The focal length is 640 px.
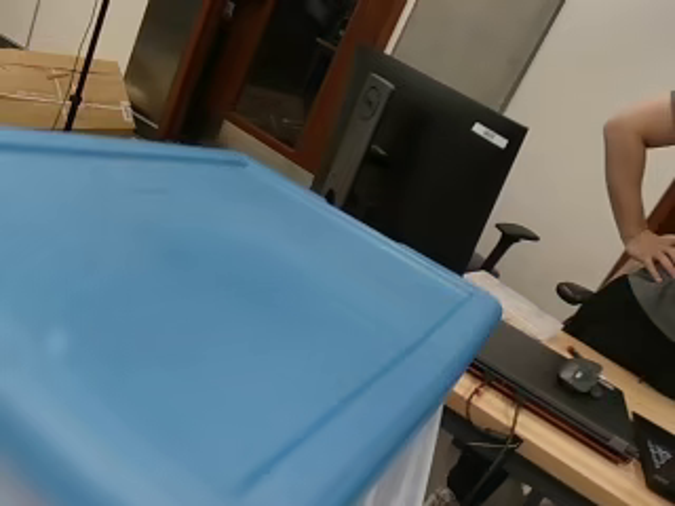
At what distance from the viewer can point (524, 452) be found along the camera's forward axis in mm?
972

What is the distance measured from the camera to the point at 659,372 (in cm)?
142.7

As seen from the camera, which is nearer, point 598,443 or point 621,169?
point 598,443

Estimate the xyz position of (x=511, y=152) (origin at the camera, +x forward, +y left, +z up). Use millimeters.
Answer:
(873, -232, 136)

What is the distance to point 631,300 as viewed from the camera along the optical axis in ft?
4.820

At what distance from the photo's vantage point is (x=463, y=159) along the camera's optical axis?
0.923m

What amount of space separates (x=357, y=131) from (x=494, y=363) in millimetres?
439

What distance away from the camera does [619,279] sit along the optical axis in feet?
4.929

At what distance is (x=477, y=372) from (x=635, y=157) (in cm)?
74.1

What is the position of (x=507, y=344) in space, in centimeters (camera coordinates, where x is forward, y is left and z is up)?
(115.2, -29.9, -16.5)

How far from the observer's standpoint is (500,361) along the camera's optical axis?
1.075 meters

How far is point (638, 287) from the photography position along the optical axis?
57.63 inches

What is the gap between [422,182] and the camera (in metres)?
0.971

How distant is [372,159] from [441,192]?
143mm

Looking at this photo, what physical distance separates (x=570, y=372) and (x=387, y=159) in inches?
19.13

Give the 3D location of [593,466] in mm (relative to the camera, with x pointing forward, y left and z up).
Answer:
(976, -382, -324)

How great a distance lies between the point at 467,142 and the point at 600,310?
0.795 meters

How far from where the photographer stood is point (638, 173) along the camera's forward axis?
1.482m

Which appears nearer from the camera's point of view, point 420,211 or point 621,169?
point 420,211

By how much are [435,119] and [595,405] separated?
0.561 m
